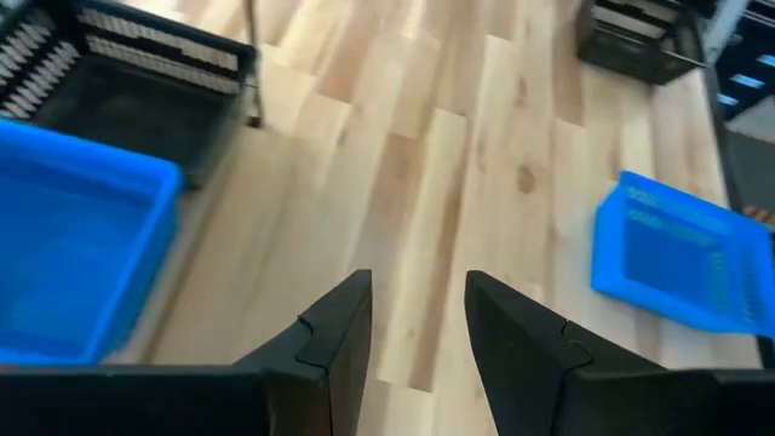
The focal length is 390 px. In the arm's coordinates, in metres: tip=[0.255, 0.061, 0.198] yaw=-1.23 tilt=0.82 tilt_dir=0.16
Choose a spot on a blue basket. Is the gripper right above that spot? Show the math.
Blue basket: pixel (682, 259)
Where the gripper would land: (350, 369)
Gap right in the picture ≈ 0.341 m
Gap up in the picture ≈ 0.111 m
Picture right, in the arm's axes = (cos(yaw), sin(yaw)) = (cos(-1.23), sin(-1.23)) = (0.334, -0.942)
Picture up, in the arm's axes = (-sin(yaw), cos(yaw)) = (0.942, 0.334)
Move = gap right × picture right + gap up × picture up = 0.341 × (0.334, -0.942) + 0.111 × (0.942, 0.334) = (0.218, -0.284) m
New position = tip + move = (0.255, 0.061) + (0.218, -0.284) = (0.473, -0.223) m
Distance to move = √(0.218² + (-0.284)²) = 0.358 m
Lined up (within 0.02 m)? 0.358 ≥ 0.02, so no
